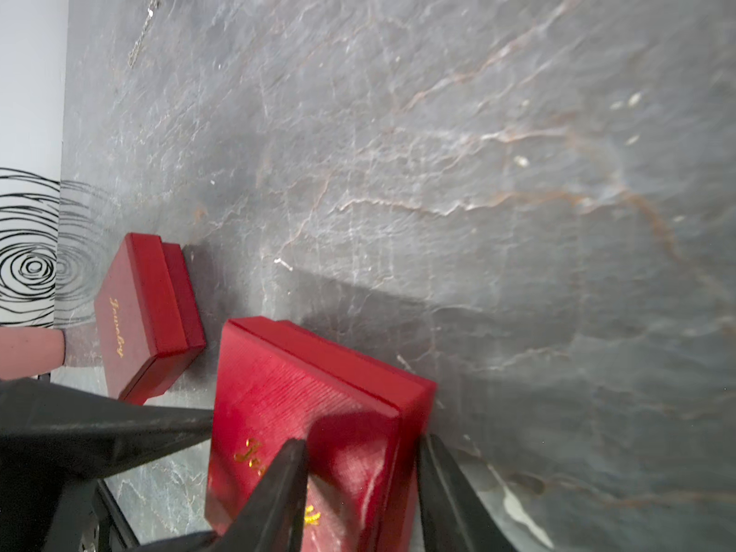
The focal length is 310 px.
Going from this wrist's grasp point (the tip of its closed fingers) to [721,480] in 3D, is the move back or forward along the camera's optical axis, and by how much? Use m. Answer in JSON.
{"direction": "back", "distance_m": 0.023}

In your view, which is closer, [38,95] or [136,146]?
[136,146]

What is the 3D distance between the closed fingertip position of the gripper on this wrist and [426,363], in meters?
0.036

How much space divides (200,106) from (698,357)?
0.275 meters

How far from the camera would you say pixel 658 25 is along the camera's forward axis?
7.9 cm

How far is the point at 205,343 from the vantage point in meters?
0.205

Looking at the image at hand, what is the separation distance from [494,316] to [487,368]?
0.016 meters

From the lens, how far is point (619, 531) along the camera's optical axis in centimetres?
8.2

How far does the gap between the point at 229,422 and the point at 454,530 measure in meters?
0.091

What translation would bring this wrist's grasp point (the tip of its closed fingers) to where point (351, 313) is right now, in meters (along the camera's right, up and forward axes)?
(-0.006, 0.035, 0.039)

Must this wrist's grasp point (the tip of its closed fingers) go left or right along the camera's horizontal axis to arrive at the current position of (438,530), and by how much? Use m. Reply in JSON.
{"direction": "right", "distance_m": 0.019}

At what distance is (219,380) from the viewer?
124 millimetres

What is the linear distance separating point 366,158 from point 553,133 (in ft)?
0.223

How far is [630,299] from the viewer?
3.20 inches

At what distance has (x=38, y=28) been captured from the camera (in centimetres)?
49.3

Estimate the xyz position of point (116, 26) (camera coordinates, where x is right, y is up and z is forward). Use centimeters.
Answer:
(-27.8, 25.7, 33.2)

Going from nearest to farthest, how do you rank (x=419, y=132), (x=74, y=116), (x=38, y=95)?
(x=419, y=132), (x=74, y=116), (x=38, y=95)

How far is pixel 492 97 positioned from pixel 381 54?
54 mm

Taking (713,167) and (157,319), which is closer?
(713,167)

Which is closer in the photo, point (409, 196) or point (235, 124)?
point (409, 196)

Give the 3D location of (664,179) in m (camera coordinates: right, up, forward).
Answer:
(0.073, 0.022, 0.078)

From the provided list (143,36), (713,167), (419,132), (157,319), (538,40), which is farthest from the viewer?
(143,36)

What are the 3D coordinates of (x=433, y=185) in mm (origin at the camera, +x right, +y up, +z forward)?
(24, 31, 113)

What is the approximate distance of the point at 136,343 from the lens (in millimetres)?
185

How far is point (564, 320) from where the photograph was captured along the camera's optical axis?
90mm

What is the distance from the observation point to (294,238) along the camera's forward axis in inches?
6.16

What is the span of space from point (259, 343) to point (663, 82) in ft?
0.445
